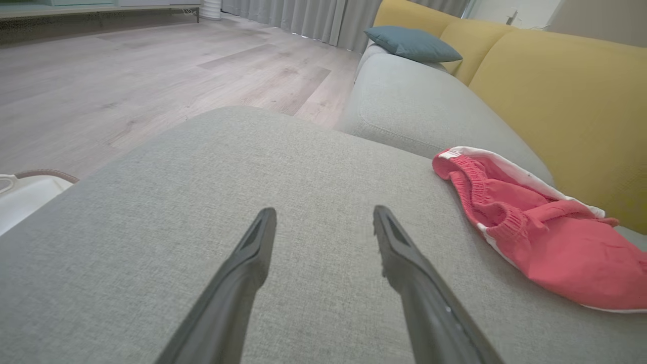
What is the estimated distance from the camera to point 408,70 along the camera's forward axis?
1038 millimetres

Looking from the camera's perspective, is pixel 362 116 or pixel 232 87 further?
pixel 232 87

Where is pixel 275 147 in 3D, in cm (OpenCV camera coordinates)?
(-6.3, -5.9, 32.3)

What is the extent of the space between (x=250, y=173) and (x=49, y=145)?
908mm

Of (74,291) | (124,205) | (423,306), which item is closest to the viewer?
(423,306)

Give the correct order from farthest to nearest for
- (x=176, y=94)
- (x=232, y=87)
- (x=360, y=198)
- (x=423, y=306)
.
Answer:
(x=232, y=87), (x=176, y=94), (x=360, y=198), (x=423, y=306)

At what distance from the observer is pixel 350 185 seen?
0.29m

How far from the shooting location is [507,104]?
97.1cm

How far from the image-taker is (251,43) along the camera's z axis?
89.65 inches

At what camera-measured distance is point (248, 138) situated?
33.1 centimetres

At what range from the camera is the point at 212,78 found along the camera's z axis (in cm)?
140.6

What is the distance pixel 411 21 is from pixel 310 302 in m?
2.86

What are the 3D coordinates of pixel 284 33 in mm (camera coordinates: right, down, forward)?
(-501, -2030, 3089)

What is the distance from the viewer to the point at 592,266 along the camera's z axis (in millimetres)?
218

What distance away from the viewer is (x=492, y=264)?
0.24 m

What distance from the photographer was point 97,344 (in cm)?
13.4

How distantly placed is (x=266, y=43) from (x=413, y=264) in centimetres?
285.2

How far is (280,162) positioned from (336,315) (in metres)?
0.19

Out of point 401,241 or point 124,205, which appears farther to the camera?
point 124,205

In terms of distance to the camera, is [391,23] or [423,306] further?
[391,23]

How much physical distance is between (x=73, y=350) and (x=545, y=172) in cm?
85.8

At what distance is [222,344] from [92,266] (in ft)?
0.58

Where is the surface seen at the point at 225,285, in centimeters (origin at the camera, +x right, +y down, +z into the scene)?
(-2.8, 2.6, 6.9)
